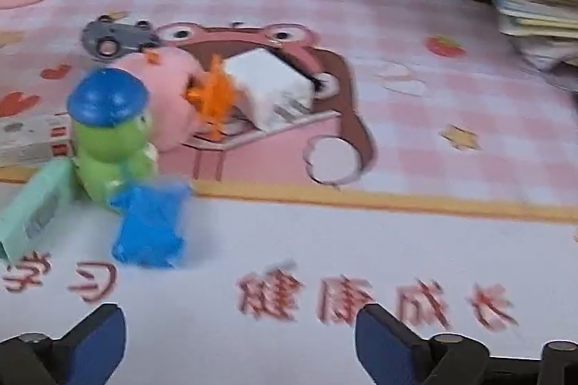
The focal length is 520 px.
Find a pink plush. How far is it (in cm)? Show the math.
Position in the image: (172, 110)
Opposite edges: (147, 48), (192, 135)
Size in the image = sqrt((192 - 147)**2 + (135 - 48)**2) = 98 px
True size ~ 5.8 cm
Distance from the camera = focal length * true size / size in the image = 520 * 5.8 / 98 = 30.8 cm
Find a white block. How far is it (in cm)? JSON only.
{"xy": [273, 89], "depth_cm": 32.0}
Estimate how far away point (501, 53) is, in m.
0.42
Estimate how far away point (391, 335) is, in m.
0.11
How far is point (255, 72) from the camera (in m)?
0.33
